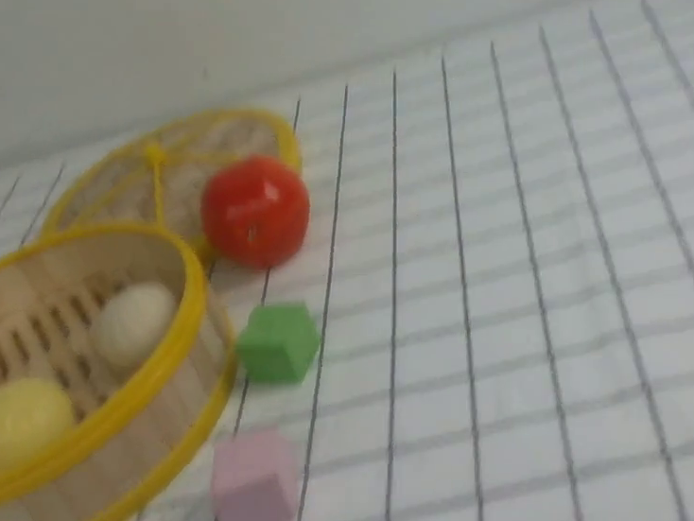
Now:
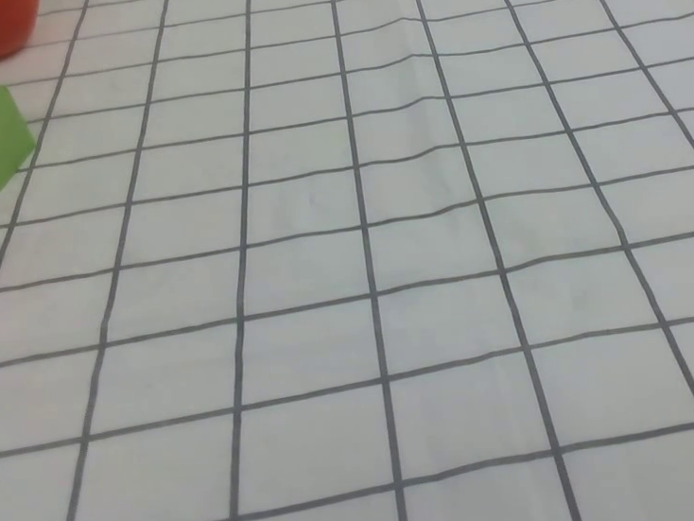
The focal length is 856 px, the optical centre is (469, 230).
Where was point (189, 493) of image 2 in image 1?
out of view
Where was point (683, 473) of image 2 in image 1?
out of view
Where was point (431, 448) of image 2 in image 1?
out of view
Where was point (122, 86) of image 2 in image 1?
[374, 285]
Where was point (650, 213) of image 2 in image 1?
out of view
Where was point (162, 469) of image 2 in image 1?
out of view
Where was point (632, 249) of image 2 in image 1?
out of view
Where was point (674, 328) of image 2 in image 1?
out of view
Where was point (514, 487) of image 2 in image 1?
out of view
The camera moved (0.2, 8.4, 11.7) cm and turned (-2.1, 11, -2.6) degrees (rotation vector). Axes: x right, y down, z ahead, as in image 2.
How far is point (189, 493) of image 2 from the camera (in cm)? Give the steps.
Match in image 1: out of view, so can't triangulate
Estimated depth ≈ 25.7 cm
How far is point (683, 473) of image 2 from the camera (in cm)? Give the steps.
Match in image 1: out of view, so can't triangulate
Estimated depth ≈ 24.7 cm
